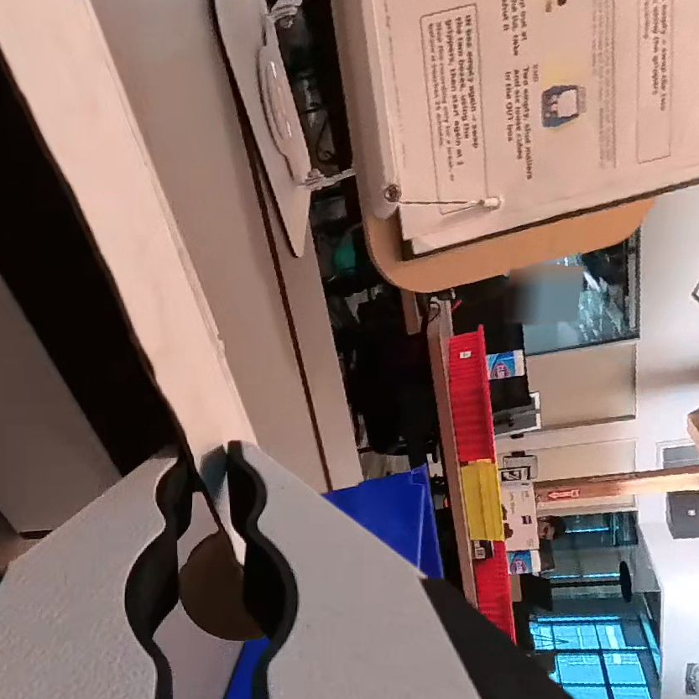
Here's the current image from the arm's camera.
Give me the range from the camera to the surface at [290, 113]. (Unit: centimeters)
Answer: 71cm
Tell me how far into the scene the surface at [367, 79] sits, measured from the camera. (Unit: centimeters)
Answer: 52cm
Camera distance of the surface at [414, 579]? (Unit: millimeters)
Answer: 93mm
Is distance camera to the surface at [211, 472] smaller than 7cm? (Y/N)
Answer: N
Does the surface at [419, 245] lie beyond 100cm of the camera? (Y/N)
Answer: N
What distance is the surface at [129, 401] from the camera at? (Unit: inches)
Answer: 6in
